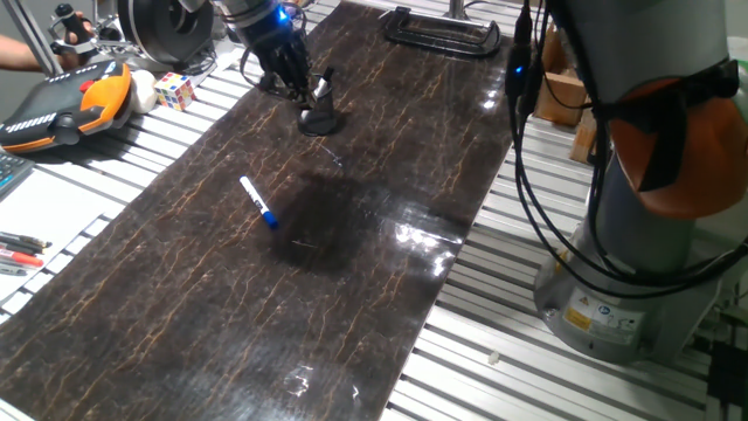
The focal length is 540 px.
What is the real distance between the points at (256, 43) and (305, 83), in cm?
11.7
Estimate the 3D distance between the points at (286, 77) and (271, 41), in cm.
7.5
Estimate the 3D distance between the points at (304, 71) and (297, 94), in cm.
3.7
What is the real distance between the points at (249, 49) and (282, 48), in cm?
5.0
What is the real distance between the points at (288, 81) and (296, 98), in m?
0.037
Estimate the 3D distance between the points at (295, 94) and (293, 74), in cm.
2.9
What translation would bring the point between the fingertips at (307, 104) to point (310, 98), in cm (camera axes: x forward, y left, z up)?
-0.5, -0.4, 0.8
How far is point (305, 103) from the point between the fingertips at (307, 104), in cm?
1.9
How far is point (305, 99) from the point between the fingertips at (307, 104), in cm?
2.5
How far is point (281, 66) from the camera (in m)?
0.763
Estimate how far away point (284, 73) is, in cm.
77.2
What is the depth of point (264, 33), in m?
0.710
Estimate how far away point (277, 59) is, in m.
0.755
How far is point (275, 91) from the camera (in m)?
0.758
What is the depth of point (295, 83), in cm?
79.4
